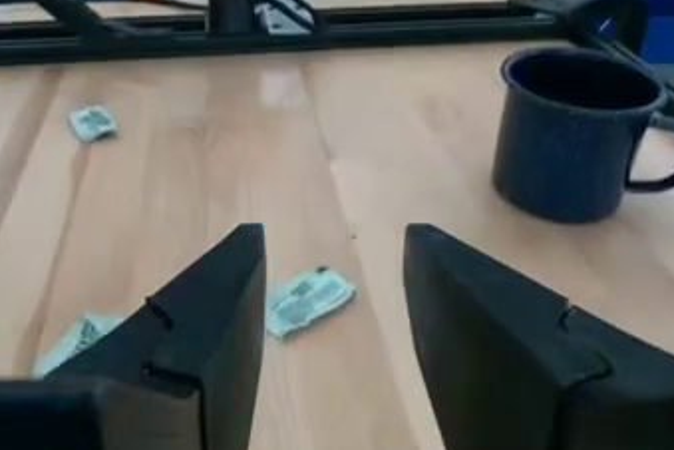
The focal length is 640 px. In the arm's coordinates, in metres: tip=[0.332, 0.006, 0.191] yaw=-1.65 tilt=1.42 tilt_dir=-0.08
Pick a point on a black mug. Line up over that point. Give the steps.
Black mug: pixel (581, 114)
Spot straight below the gripper: below the image
Offset right in the image ≈ 0.175 m
Offset up in the image ≈ 0.260 m
Image right, in the arm's axes = (cos(yaw), sin(yaw)) = (cos(-1.65), sin(-1.65)) = (-0.079, -0.997)
Image up, in the arm's axes = (-sin(yaw), cos(yaw)) = (0.997, -0.079)
Move = offset right × image right + offset up × image up = 0.175 × (-0.079, -0.997) + 0.260 × (0.997, -0.079) = (0.245, -0.195) m
Goal = tip + move = (0.332, 0.006) + (0.245, -0.195) = (0.577, -0.189) m
Length of the move = √(0.245² + (-0.195)²) = 0.313 m
Lined up before the move (within 0.02 m)? 0.313 ≥ 0.02, so no
